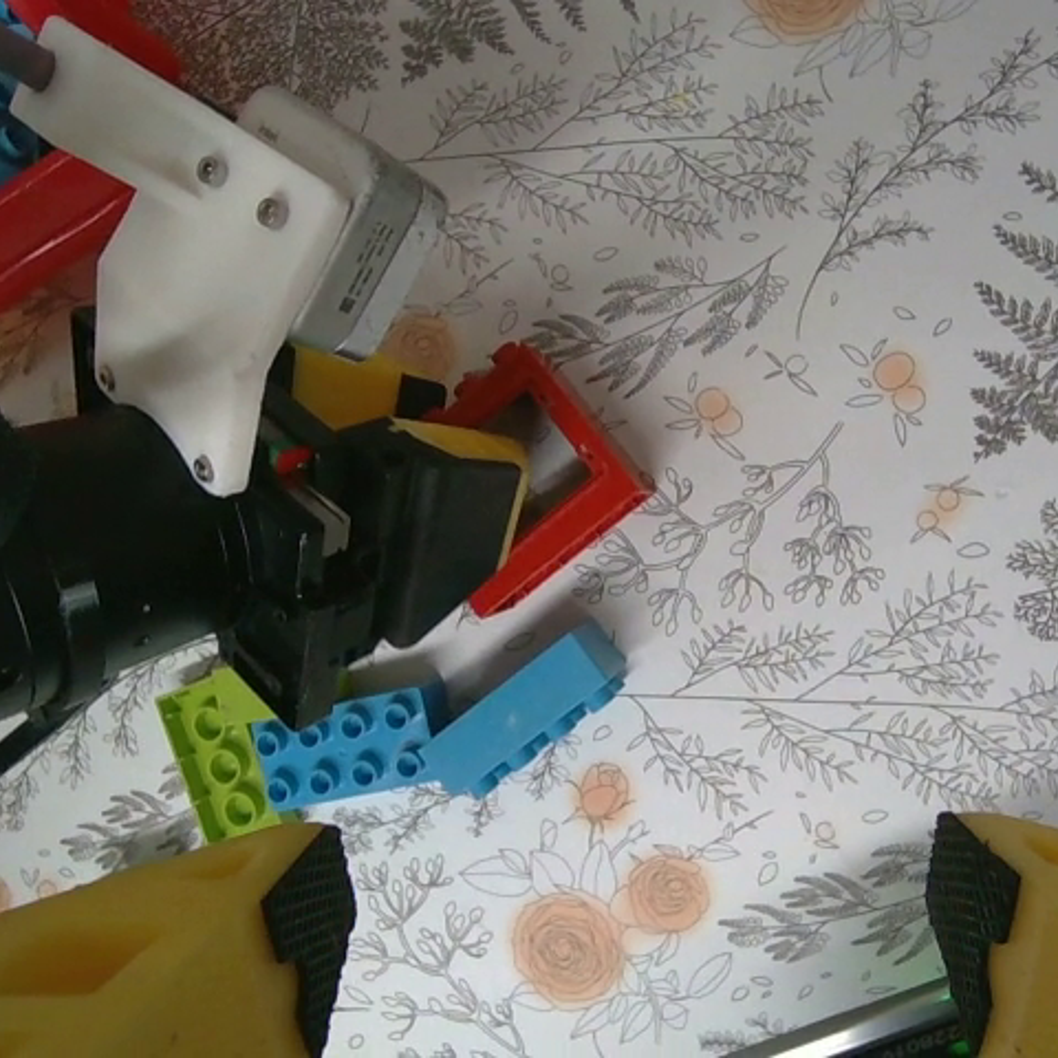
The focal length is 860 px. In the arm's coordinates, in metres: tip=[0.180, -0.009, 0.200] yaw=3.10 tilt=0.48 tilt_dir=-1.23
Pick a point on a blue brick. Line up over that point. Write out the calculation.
Blue brick: pixel (569, 682)
Spot straight below the gripper: (746, 640)
Offset right in the picture: about -0.051 m
Offset up in the picture: about -0.009 m
Picture right, in the arm's axes = (cos(yaw), sin(yaw)) = (cos(3.10), sin(3.10)) = (-0.999, 0.042)
Picture up, in the arm's axes = (-sin(yaw), cos(yaw)) = (-0.042, -0.999)
Move = offset right * picture right + offset up * picture up = -0.051 * (-0.999, 0.042) + (-0.009) * (-0.042, -0.999) = (0.051, 0.007) m
Goal = tip + move = (0.180, -0.009) + (0.051, 0.007) = (0.231, -0.002) m
Distance to move = sqrt(0.051^2 + 0.007^2) = 0.051 m
Lined up before the move (within 0.02 m)? 0.051 >= 0.02, so no
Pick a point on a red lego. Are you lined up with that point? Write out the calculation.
Red lego: pixel (613, 490)
Spot straight below the gripper: (746, 640)
Offset right in the picture: about -0.035 m
Offset up in the picture: about 0.049 m
Picture right, in the arm's axes = (cos(yaw), sin(yaw)) = (cos(3.10), sin(3.10)) = (-0.999, 0.042)
Picture up, in the arm's axes = (-sin(yaw), cos(yaw)) = (-0.042, -0.999)
Move = offset right * picture right + offset up * picture up = -0.035 * (-0.999, 0.042) + 0.049 * (-0.042, -0.999) = (0.033, -0.050) m
Goal = tip + move = (0.180, -0.009) + (0.033, -0.050) = (0.213, -0.059) m
Distance to move = sqrt(0.033^2 + (-0.050)^2) = 0.060 m
Lined up (within 0.02 m)? 0.060 >= 0.02, so no
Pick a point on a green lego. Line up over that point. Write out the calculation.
Green lego: pixel (208, 717)
Spot straight below the gripper: (746, 640)
Offset right in the picture: about -0.191 m
Offset up in the picture: about -0.027 m
Picture right, in the arm's axes = (cos(yaw), sin(yaw)) = (cos(3.10), sin(3.10)) = (-0.999, 0.042)
Picture up, in the arm's axes = (-sin(yaw), cos(yaw)) = (-0.042, -0.999)
Move = offset right * picture right + offset up * picture up = -0.191 * (-0.999, 0.042) + (-0.027) * (-0.042, -0.999) = (0.192, 0.019) m
Goal = tip + move = (0.180, -0.009) + (0.192, 0.019) = (0.372, 0.010) m
Distance to move = sqrt(0.192^2 + 0.019^2) = 0.193 m
Lined up before the move (within 0.02 m)? 0.193 >= 0.02, so no
